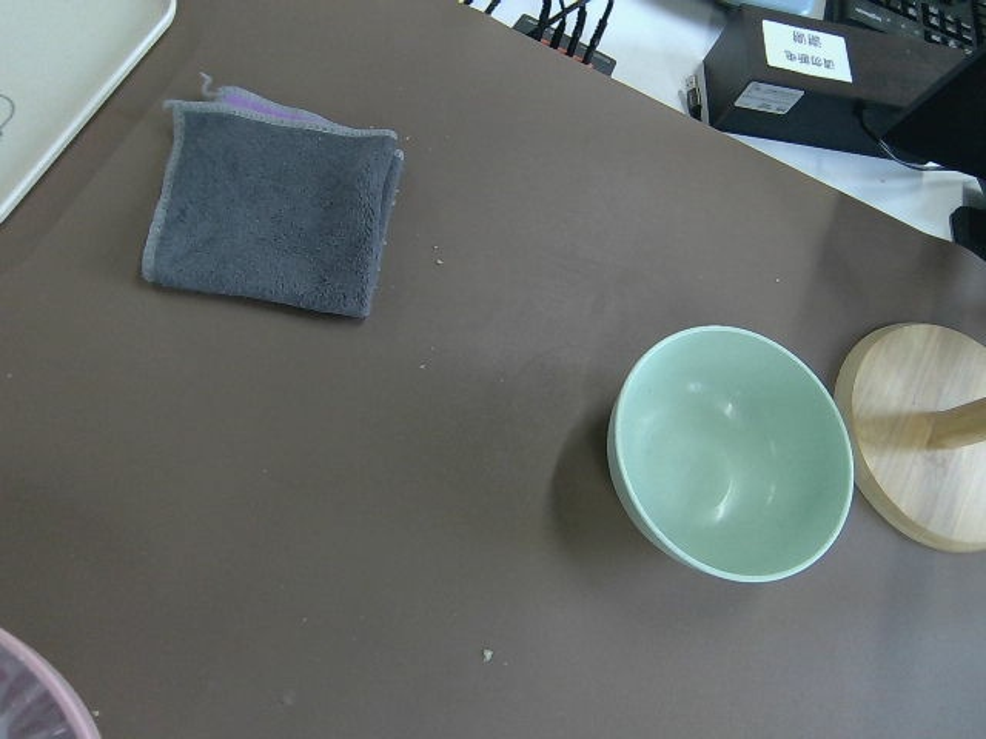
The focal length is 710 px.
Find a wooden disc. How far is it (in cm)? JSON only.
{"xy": [925, 447], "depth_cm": 44.7}
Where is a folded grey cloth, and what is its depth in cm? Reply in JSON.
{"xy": [276, 216], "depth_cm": 40.5}
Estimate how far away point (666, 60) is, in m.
0.66
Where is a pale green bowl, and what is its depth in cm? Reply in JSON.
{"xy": [731, 453], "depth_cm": 41.3}
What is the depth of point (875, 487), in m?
0.43
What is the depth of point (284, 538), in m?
0.36
